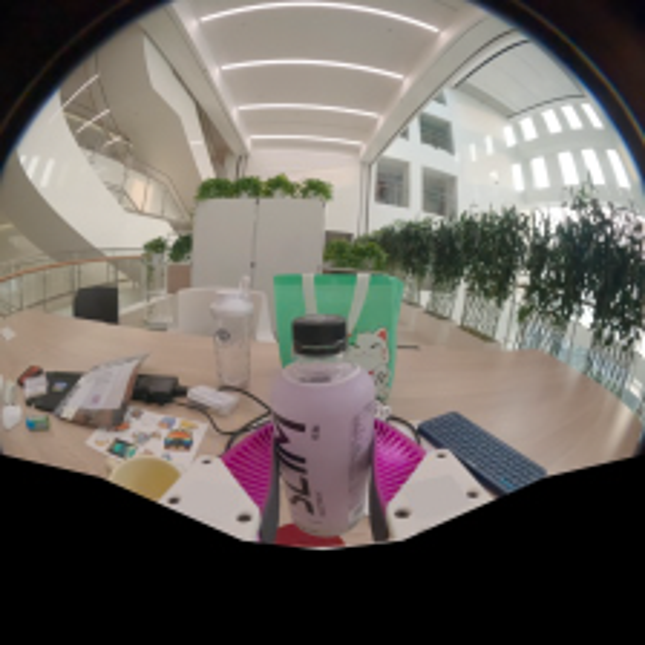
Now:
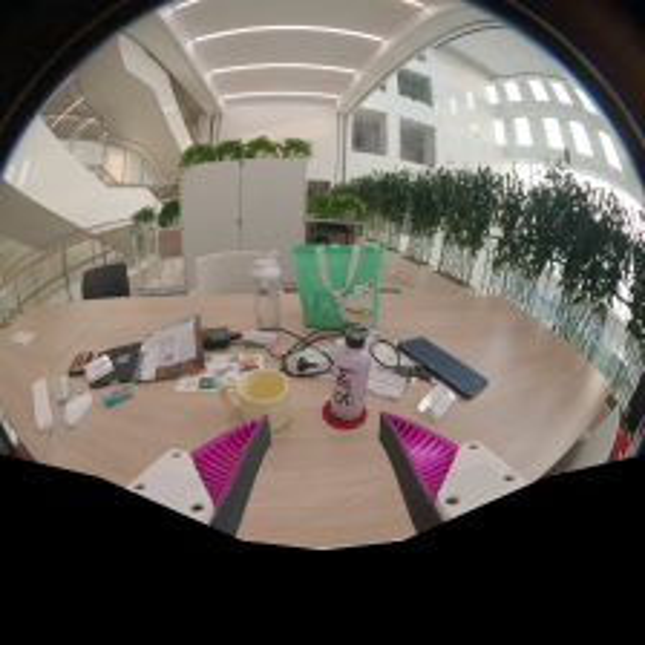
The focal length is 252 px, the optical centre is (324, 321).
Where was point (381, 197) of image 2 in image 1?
[403, 247]
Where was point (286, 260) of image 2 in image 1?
hidden
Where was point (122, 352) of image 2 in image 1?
[62, 379]
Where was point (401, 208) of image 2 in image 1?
[423, 260]
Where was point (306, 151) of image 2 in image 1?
[326, 193]
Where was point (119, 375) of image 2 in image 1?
[46, 402]
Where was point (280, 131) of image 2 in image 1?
[302, 174]
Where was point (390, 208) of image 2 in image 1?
[411, 260]
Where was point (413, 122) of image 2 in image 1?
[435, 171]
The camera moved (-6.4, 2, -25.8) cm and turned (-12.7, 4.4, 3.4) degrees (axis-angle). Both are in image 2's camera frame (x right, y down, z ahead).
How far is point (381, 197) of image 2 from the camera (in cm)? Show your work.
Match in image 1: (403, 247)
Lens distortion: too large to triangulate
Depth by eye: about 405.5 cm
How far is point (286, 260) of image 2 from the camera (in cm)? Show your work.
Match in image 1: hidden, so can't triangulate
Depth by eye: about 295.9 cm
